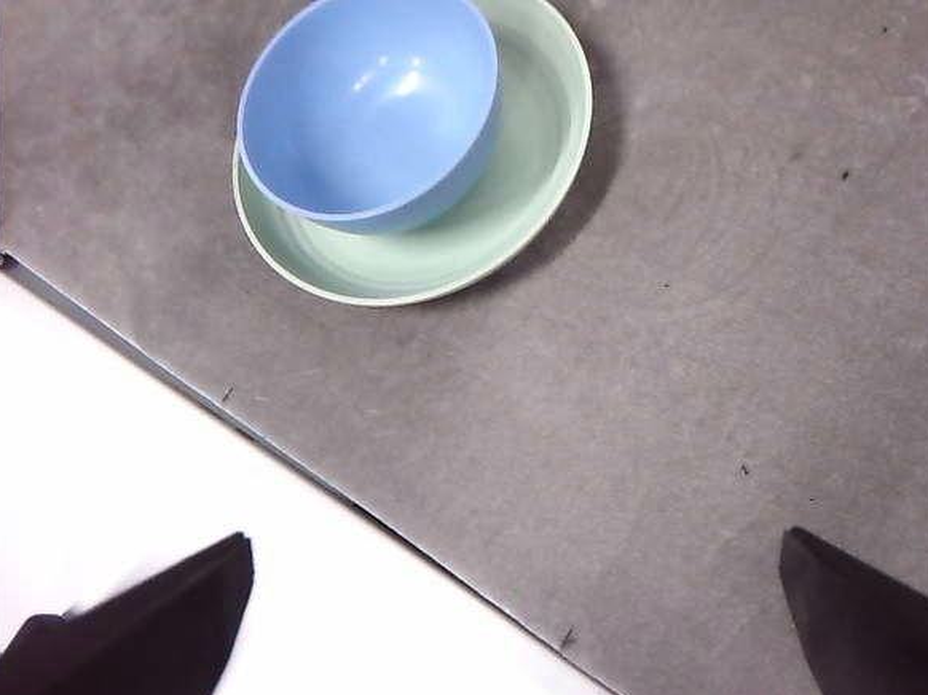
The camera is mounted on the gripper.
Would the blue bowl @ [367, 112] be close enough for the gripper fingertips to reach if they can move at most 20 cm in a straight line?
Answer: Nope
Up or down in the image: which way must the blue bowl @ [367, 112] move to reach the green plate @ [413, 267]?
Answer: Down
In what sideways direction, relative to this photo, does the green plate @ [413, 267] have to be moved to line up with the gripper?
Answer: Right
If the gripper moves 59 cm straight forward, do its fingertips undershoot the position level with the green plate @ [413, 267]?
Answer: Nope
